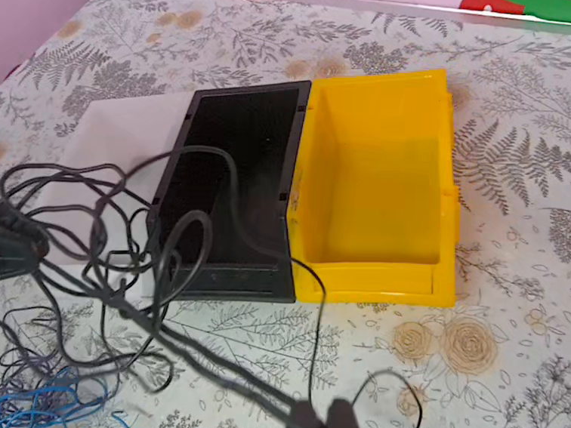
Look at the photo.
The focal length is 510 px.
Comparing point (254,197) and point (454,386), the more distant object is point (254,197).
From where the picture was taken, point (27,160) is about 65.1 cm away.
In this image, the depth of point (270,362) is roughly 41.7 cm.
